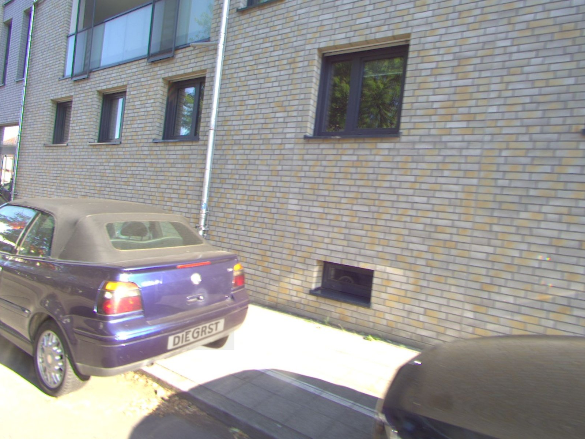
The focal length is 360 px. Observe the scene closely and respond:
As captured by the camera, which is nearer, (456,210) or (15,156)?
(456,210)

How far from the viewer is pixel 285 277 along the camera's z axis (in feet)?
17.6

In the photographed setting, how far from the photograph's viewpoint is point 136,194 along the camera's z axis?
7.80m

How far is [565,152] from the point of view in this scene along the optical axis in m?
3.55

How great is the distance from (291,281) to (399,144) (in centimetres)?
239

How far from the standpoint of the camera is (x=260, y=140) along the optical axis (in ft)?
19.2

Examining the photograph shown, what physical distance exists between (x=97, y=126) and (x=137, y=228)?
24.1 feet

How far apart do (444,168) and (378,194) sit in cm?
85

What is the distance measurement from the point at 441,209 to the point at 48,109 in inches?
445

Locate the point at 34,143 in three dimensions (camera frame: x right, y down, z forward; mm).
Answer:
(-7621, -2146, 11254)

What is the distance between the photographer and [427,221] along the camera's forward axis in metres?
4.26

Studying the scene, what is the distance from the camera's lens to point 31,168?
11.3m

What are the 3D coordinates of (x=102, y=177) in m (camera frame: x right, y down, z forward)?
(-4.38, -0.92, 8.69)

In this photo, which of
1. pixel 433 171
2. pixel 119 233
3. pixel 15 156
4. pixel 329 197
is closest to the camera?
pixel 119 233

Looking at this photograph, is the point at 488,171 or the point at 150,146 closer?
the point at 488,171

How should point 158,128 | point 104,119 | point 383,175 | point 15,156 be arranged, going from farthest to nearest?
1. point 15,156
2. point 104,119
3. point 158,128
4. point 383,175

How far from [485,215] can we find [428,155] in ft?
3.13

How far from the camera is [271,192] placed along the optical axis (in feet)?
18.5

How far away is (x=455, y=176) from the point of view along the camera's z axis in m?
4.12

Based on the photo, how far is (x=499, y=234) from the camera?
3.81 metres

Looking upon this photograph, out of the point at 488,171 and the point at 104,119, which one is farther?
the point at 104,119

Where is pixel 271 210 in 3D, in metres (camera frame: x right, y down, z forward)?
(-0.31, -0.13, 5.61)

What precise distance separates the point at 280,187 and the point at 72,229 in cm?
303
